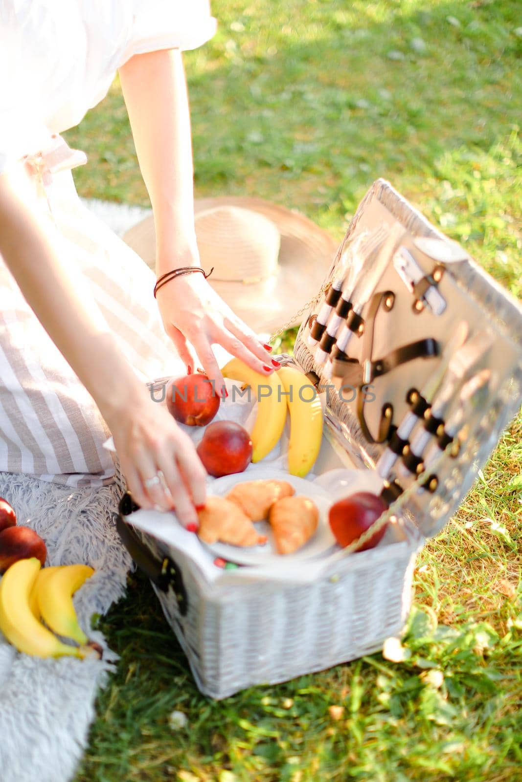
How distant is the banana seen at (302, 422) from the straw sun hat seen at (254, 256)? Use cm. 60.8 cm
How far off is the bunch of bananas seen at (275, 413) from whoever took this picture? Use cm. 144.9 cm
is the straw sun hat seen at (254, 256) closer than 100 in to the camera yes
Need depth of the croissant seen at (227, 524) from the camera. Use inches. 50.6 in
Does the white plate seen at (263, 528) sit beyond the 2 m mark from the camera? no
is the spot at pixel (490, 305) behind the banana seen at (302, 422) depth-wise no
